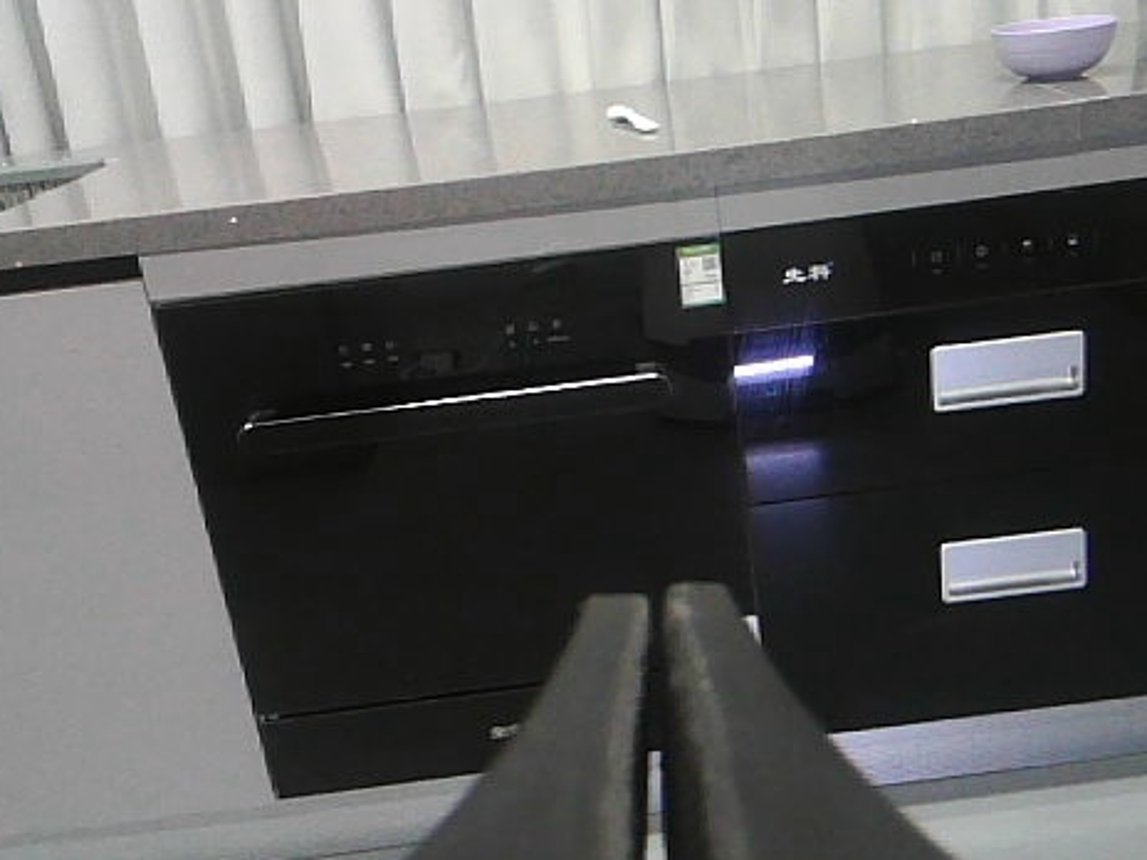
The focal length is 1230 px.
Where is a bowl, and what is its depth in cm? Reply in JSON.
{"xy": [1061, 45], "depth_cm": 136.7}
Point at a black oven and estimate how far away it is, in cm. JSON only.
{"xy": [1007, 404], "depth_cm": 130.0}
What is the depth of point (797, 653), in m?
1.385
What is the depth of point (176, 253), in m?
1.223
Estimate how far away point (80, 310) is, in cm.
123.3
